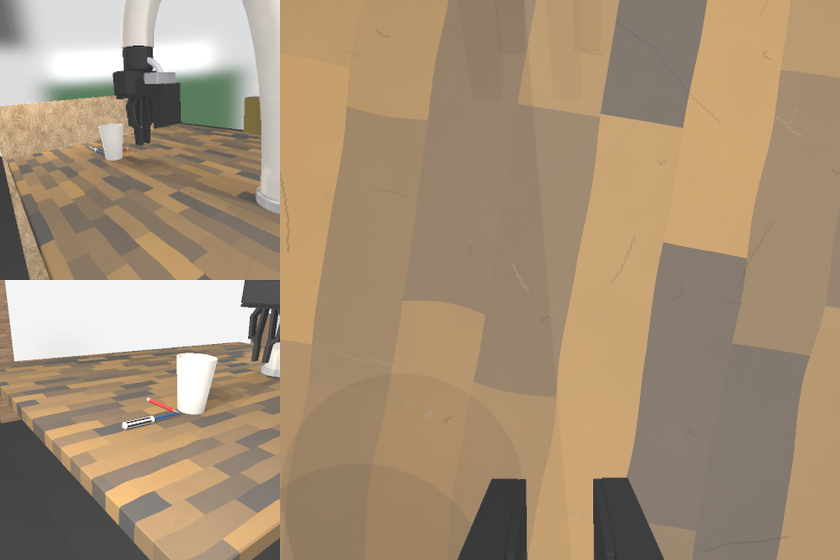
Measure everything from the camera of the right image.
The camera depth at pixel (658,242) is 23 cm.
Measured from the camera, pixel (808,487) is 23 cm away.
The z-distance from the camera to pixel (779,76) is 23 cm.
Pixel (664,219) has a depth from the camera of 23 cm.
The camera is separated from pixel (425,296) by 23 cm.
The camera depth at pixel (521,228) is 23 cm.
